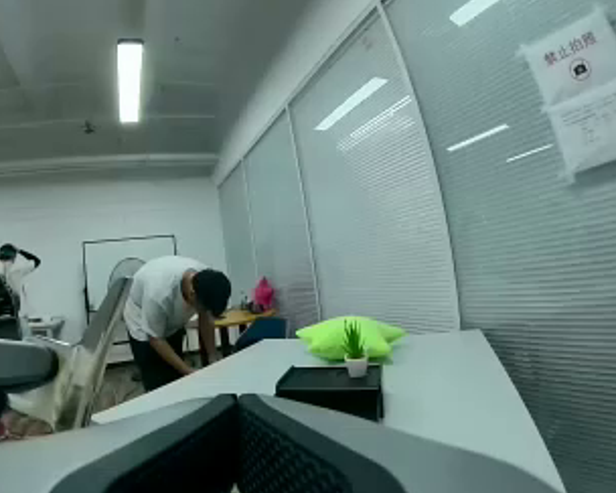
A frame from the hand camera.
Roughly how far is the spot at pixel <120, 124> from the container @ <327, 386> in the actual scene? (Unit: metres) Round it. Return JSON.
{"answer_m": 4.2}
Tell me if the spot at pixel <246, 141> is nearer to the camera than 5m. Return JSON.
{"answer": true}
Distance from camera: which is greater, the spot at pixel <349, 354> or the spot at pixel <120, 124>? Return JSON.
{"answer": "spot at pixel <120, 124>"}
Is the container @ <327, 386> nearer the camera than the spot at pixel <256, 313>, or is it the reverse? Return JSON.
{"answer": "container @ <327, 386>"}
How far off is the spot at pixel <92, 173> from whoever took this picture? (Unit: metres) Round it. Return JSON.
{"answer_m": 3.4}
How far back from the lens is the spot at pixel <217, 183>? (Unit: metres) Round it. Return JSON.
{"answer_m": 4.1}
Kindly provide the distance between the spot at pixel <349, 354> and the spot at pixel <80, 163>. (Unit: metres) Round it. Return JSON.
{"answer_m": 3.9}
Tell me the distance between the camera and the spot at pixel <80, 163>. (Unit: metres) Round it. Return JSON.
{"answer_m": 3.0}
